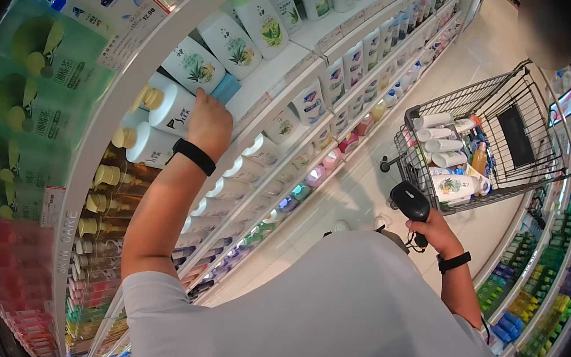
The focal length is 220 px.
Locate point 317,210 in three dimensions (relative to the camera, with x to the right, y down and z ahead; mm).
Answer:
(215, 213, 1435)

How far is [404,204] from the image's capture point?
0.412m

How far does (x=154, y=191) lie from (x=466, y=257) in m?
0.580

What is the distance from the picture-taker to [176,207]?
0.876ft

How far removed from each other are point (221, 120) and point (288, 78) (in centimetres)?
17.9

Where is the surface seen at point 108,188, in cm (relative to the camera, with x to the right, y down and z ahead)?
(-36.8, 1.3, 33.3)

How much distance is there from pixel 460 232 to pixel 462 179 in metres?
0.907

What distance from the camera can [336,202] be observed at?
4.416 ft

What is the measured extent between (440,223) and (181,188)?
483 mm

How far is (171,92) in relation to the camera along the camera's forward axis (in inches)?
11.87

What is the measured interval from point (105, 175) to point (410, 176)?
0.941 m

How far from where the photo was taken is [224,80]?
0.435 m

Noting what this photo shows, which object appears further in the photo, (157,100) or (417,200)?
(417,200)

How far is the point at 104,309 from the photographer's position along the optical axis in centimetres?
46.1

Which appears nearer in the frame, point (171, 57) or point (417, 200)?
point (171, 57)

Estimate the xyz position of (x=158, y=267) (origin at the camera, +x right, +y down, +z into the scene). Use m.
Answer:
(-0.178, 0.123, 0.243)

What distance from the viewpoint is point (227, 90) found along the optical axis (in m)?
0.445

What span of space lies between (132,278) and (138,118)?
27.5cm

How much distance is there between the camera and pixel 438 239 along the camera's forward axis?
1.109 ft

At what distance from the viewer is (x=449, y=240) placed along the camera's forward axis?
0.325 meters
